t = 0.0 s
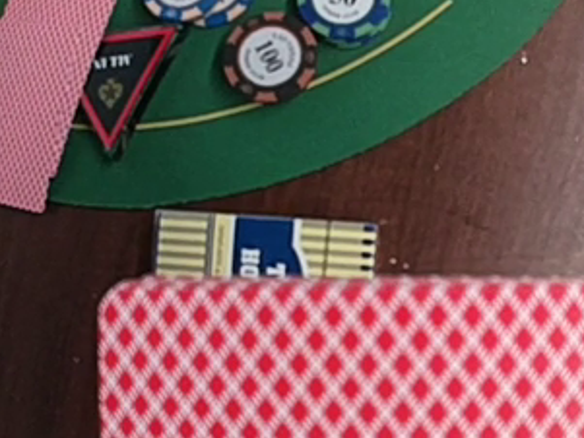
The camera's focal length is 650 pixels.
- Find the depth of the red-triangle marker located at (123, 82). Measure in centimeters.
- Looking through the camera, the red-triangle marker located at (123, 82) is about 28.0 cm away.
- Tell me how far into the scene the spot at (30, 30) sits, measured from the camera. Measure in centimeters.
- The spot at (30, 30) has a depth from the camera of 28.9 cm.
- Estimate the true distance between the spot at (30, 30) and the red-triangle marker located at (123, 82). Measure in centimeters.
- Taking depth into account, the spot at (30, 30) and the red-triangle marker located at (123, 82) are 6.0 cm apart.
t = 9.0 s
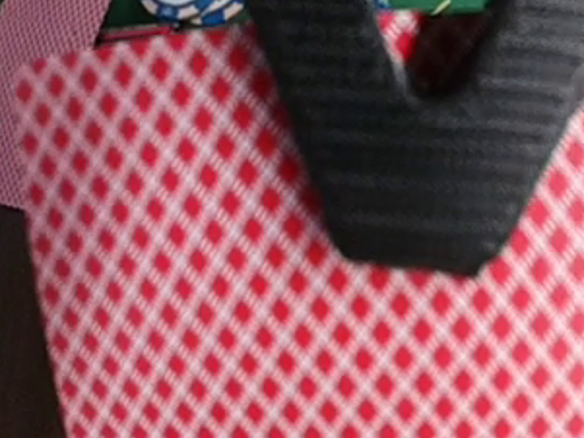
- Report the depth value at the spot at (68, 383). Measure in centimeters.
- In this image, the depth of the spot at (68, 383) is roughly 6.9 cm.
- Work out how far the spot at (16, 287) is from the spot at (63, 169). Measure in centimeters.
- In the real scene, the spot at (16, 287) and the spot at (63, 169) are separated by 25.4 cm, point to point.
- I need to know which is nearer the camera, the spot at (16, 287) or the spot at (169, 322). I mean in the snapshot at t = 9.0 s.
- Comparing the spot at (16, 287) with the spot at (169, 322), the nearer to the camera is the spot at (169, 322).
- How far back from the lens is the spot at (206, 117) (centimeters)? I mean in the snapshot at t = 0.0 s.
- The distance from the camera to the spot at (206, 117) is 28.5 cm.
